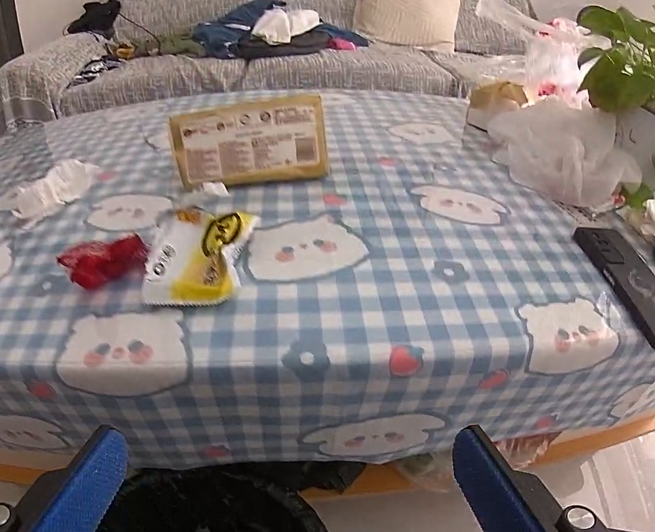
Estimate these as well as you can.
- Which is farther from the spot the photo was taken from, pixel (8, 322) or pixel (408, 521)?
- My answer is pixel (408, 521).
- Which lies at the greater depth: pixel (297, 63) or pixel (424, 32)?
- Pixel (424, 32), by depth.
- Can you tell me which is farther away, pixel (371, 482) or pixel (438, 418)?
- Pixel (371, 482) is the farther one.
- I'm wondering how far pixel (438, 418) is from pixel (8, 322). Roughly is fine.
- Roughly 370 mm.
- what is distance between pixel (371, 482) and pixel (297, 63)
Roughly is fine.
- Somewhere around 1119 mm.
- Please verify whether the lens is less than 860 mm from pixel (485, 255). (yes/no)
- yes
